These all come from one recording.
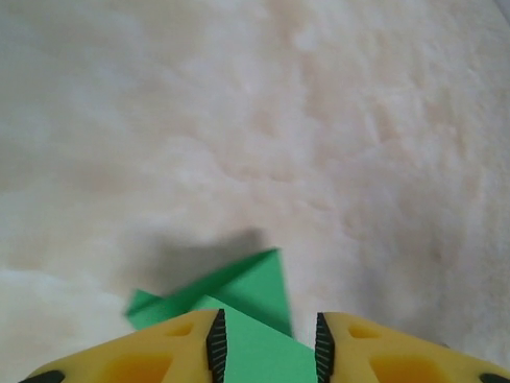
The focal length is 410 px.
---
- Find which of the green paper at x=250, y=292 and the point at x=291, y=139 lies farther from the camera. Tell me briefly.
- The farther one is the point at x=291, y=139.
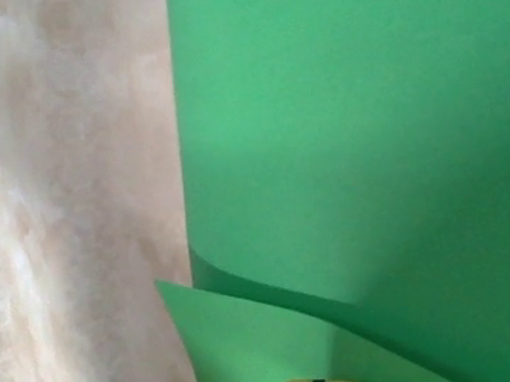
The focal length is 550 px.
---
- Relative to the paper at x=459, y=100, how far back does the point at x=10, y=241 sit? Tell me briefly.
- The gap is 16.6 cm.
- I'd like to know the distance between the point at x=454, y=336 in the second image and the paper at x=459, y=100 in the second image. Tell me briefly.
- My estimate is 3.5 cm.
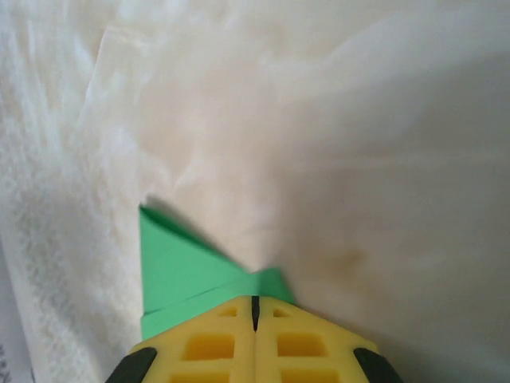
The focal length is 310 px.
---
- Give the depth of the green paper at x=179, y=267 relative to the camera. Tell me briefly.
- It's 12.5 cm away.
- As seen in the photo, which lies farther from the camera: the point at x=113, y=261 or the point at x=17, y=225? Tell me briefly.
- I'd go with the point at x=17, y=225.
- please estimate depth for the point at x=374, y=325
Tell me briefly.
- About 7.0 cm from the camera.
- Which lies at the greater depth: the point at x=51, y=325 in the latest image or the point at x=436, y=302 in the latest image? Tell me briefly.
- The point at x=51, y=325 in the latest image sits farther back.
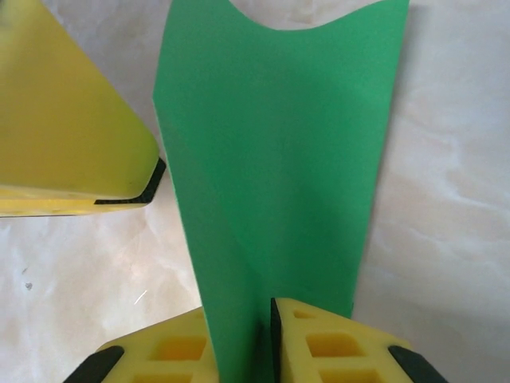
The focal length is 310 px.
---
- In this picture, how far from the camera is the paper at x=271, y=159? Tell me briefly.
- Around 11.1 cm.
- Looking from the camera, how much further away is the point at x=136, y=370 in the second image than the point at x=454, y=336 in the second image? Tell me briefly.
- The point at x=136, y=370 in the second image is farther by 8.9 cm.
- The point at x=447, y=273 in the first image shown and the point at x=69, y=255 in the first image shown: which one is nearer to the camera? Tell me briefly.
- Pretty sure it's the point at x=69, y=255 in the first image shown.
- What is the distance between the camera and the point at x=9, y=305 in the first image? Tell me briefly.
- Roughly 13.9 cm.
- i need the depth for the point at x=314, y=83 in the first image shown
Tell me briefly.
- About 25.5 cm from the camera.
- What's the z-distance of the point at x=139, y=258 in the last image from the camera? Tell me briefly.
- About 12.9 cm from the camera.
